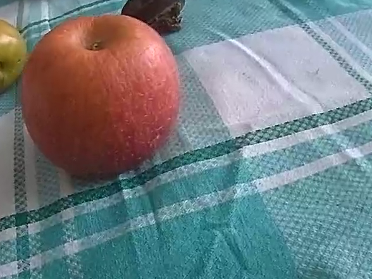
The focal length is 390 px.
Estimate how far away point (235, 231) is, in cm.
14.0
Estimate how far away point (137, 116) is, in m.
0.140
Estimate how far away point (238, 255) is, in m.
0.133
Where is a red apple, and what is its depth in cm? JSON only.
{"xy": [100, 95], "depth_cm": 13.2}
